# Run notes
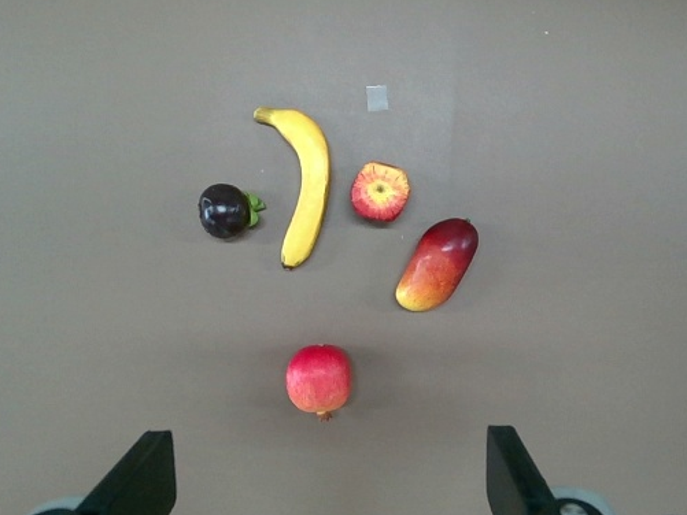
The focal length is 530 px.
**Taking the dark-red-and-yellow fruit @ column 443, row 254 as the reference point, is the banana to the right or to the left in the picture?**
left

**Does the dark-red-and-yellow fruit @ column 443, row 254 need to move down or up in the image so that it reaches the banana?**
up

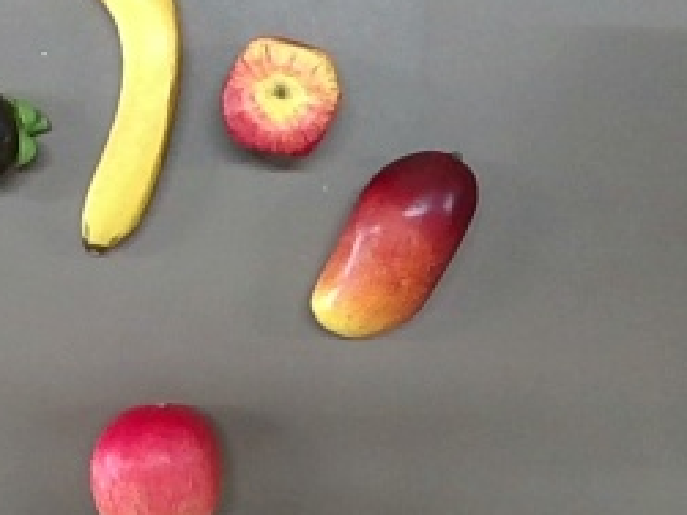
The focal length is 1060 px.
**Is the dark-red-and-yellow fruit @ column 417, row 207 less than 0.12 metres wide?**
Yes.

